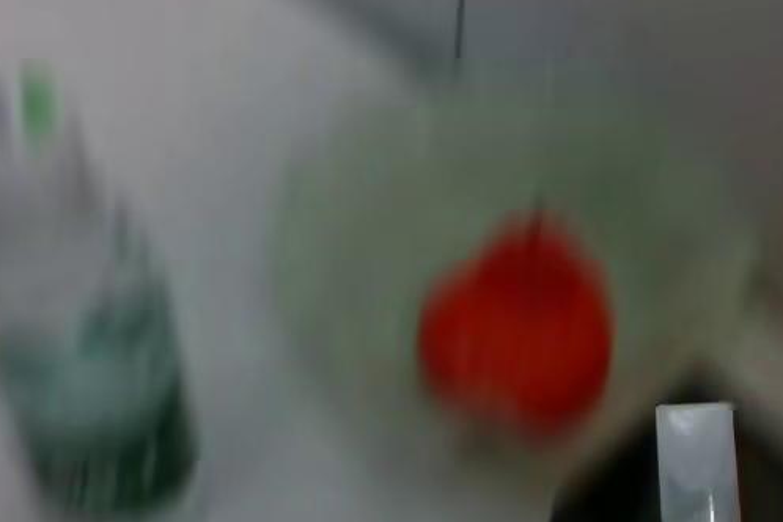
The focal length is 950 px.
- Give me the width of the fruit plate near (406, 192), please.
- about 22.2cm
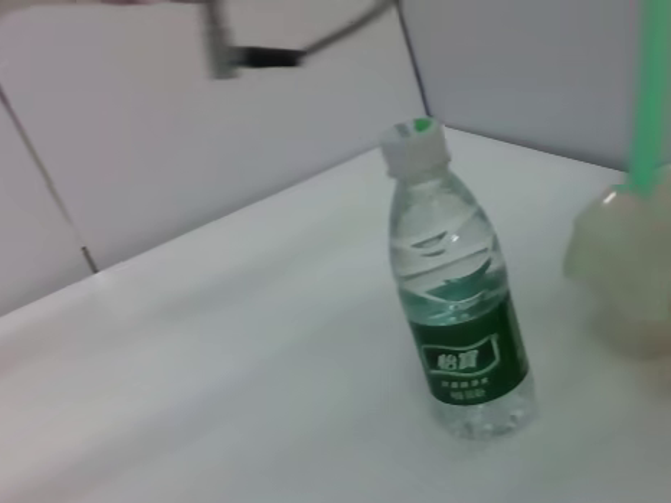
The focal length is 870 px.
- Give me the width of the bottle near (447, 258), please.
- about 5.8cm
